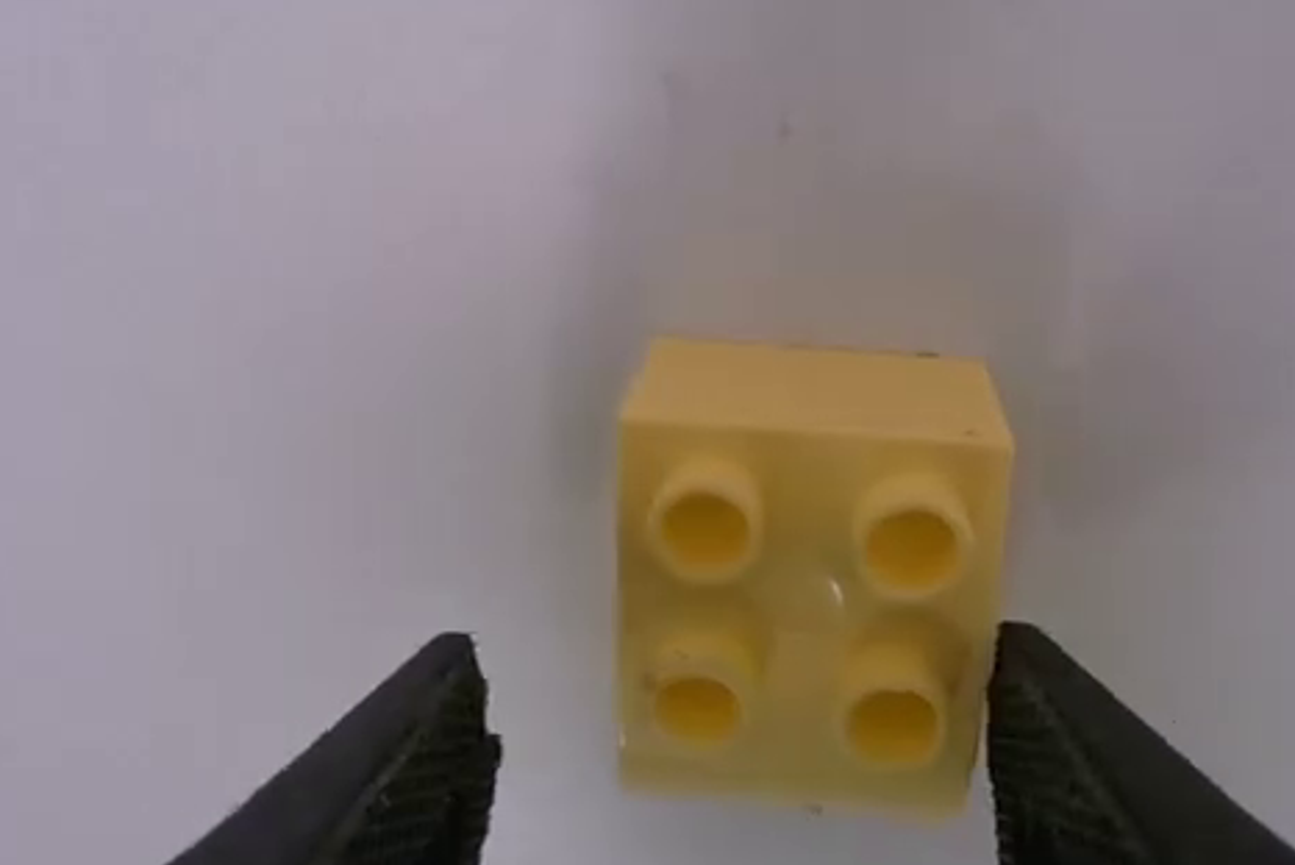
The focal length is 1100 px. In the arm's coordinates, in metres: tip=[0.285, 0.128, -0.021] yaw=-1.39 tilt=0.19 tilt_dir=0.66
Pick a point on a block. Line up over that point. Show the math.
Block: at (812, 493)
Where the gripper would land: (739, 690)
Offset right in the picture ≈ 0.007 m
Offset up in the picture ≈ 0.021 m
Picture right, in the arm's axes = (cos(yaw), sin(yaw)) = (cos(-1.39), sin(-1.39)) = (0.180, -0.984)
Picture up, in the arm's axes = (-sin(yaw), cos(yaw)) = (0.984, 0.180)
Move = offset right × picture right + offset up × picture up = 0.007 × (0.180, -0.984) + 0.021 × (0.984, 0.180) = (0.022, -0.003) m
Target = tip + move = (0.285, 0.128) + (0.022, -0.003) = (0.307, 0.125) m
Length of the move = √(0.022² + (-0.003)²) = 0.022 m
Lined up before moving (within 0.02 m)? 0.022 ≥ 0.02, so no
